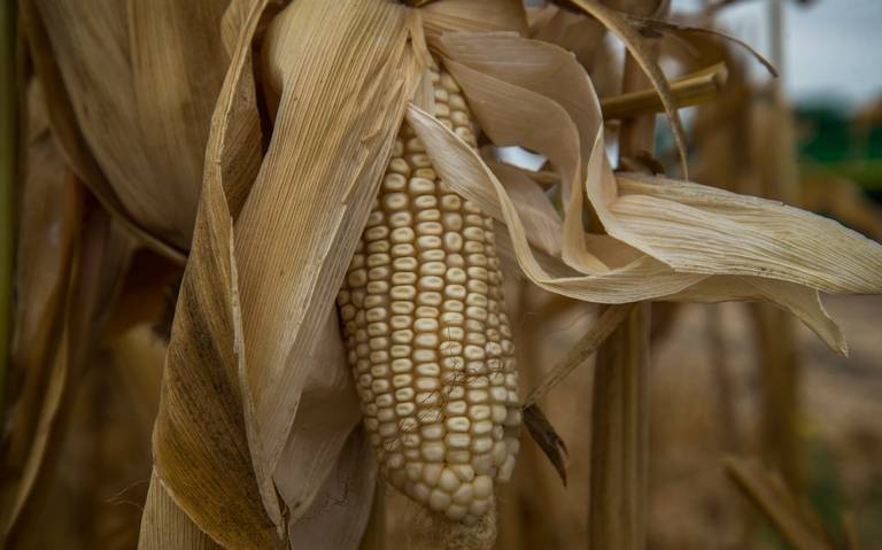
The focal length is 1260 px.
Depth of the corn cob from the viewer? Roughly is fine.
462 mm.
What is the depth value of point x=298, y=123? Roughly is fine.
471 mm.
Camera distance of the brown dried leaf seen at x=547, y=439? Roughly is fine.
509 mm.
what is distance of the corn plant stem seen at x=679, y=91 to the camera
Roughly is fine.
546 mm.
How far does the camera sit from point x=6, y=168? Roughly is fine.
574 mm.
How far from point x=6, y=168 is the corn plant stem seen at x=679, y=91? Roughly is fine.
304 mm.
